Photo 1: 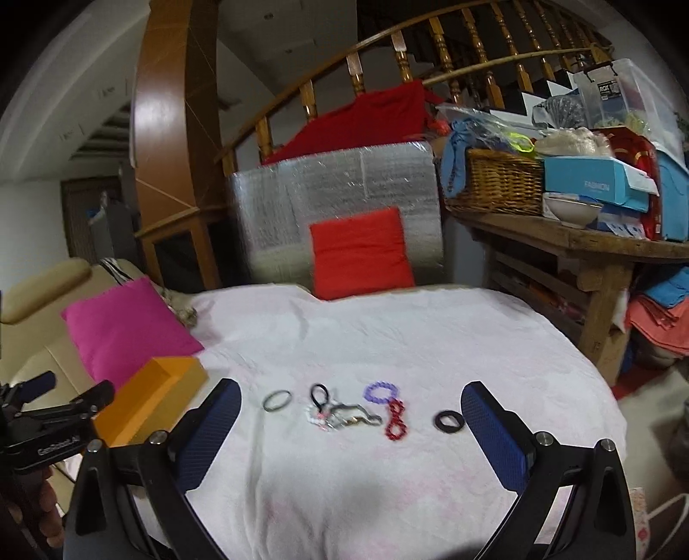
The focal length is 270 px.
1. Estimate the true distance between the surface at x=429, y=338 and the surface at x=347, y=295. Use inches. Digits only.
19.2
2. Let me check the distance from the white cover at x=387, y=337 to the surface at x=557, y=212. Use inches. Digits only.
22.6
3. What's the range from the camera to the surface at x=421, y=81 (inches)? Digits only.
36.0
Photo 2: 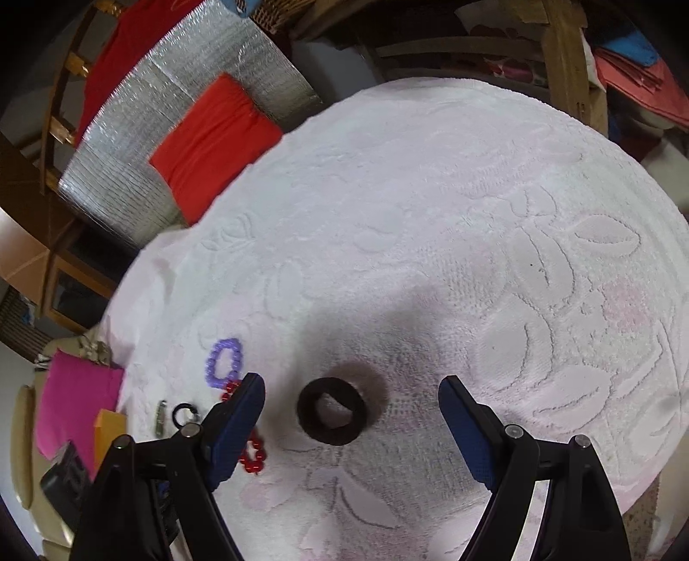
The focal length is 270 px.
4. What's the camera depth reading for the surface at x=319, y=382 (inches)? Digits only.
6.5
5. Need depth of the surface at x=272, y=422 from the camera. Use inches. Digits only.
7.0
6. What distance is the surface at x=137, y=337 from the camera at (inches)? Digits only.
22.0
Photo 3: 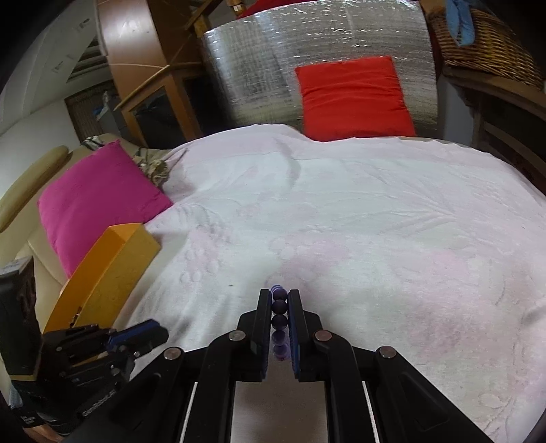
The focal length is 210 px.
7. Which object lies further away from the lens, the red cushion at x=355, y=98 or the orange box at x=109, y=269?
red cushion
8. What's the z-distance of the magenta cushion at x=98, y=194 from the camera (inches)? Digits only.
15.7
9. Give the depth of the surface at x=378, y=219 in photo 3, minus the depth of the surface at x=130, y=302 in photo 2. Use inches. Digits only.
-11.8
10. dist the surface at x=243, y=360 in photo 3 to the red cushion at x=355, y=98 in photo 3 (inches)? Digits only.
30.9
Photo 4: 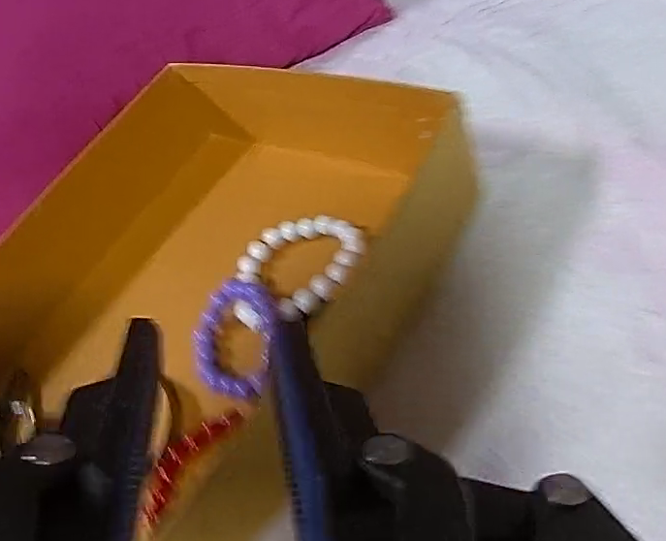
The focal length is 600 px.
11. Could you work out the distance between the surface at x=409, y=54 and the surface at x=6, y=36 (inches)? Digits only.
10.6
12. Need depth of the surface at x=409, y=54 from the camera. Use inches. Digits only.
14.9
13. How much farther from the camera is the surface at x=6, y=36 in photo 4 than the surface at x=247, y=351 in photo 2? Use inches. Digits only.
3.6
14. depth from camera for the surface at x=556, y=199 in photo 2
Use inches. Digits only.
5.4
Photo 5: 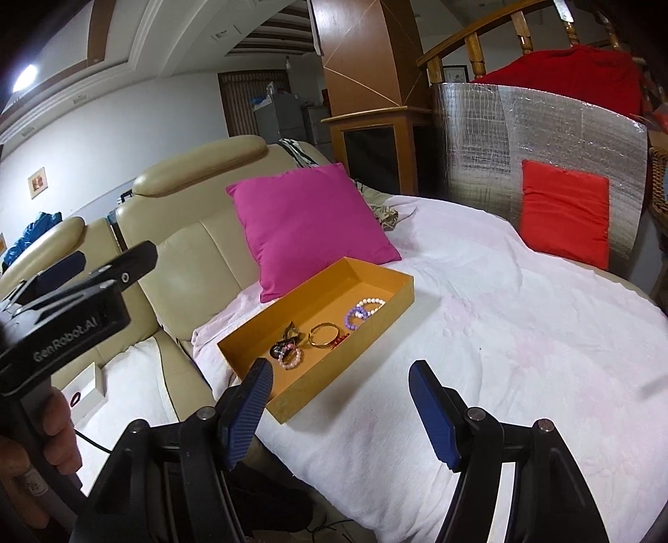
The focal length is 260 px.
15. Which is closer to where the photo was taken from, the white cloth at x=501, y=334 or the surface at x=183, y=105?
white cloth at x=501, y=334
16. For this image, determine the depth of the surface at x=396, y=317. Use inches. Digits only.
19.2
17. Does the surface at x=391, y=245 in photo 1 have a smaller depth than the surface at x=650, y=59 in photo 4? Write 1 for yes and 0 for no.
0
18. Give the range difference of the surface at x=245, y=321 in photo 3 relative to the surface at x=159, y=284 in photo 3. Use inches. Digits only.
-7.0
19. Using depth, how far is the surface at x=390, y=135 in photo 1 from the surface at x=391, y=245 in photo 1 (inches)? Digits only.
20.6
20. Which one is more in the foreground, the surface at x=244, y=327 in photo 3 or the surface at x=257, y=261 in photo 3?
surface at x=244, y=327 in photo 3
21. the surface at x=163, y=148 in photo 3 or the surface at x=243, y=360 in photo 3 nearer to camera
surface at x=243, y=360 in photo 3
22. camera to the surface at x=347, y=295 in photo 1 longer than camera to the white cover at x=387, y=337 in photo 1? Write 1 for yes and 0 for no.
1
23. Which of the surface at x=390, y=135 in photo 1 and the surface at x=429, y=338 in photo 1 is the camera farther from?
surface at x=390, y=135 in photo 1
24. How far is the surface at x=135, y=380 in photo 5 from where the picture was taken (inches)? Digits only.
17.3
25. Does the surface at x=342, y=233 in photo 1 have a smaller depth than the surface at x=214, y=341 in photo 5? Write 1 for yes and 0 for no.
0
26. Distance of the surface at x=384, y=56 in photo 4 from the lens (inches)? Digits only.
15.3
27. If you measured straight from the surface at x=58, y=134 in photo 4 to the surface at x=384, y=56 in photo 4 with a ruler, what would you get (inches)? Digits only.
8.8
